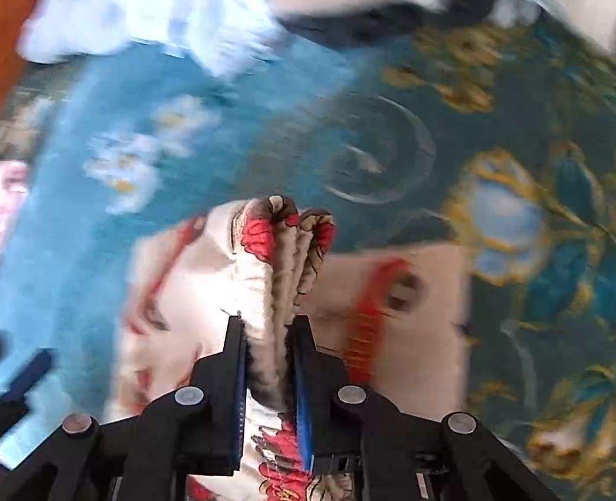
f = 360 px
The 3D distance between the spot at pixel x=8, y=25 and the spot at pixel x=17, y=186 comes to 72.2 centimeters.
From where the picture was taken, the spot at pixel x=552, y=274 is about 18.2 centimeters away.
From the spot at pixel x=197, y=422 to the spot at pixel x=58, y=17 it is 72.7 centimeters.
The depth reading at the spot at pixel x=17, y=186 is 46.9 centimeters.
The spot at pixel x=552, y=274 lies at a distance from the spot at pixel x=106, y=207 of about 42.0 centimeters.
